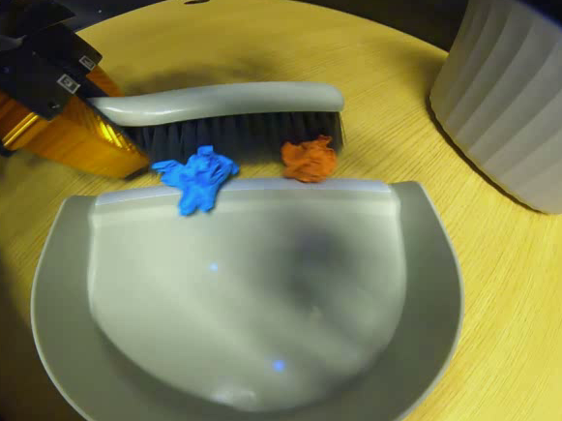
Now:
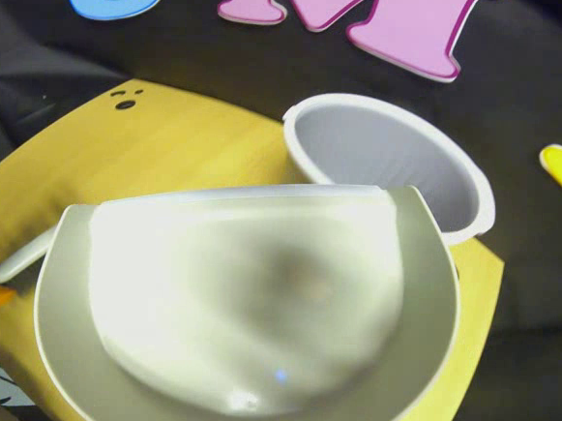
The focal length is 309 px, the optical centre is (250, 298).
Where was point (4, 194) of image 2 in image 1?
hidden
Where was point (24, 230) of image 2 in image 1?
hidden
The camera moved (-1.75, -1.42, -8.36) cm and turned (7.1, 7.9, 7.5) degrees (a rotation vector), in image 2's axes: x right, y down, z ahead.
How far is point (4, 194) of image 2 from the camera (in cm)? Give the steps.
In image 1: hidden, so can't triangulate
Estimated depth ~ 48.3 cm
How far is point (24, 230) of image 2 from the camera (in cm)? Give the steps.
In image 1: hidden, so can't triangulate
Estimated depth ~ 46.5 cm
